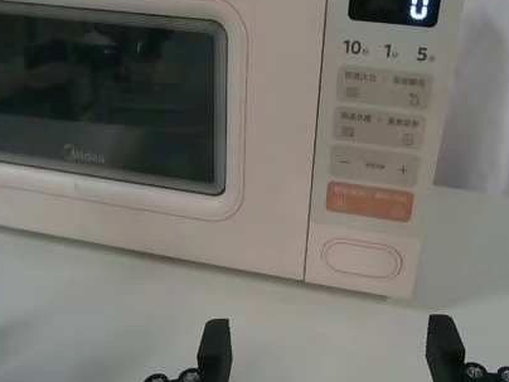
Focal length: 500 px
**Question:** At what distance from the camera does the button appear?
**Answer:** 35.6 centimeters

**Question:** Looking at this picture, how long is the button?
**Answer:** 5.6 centimeters

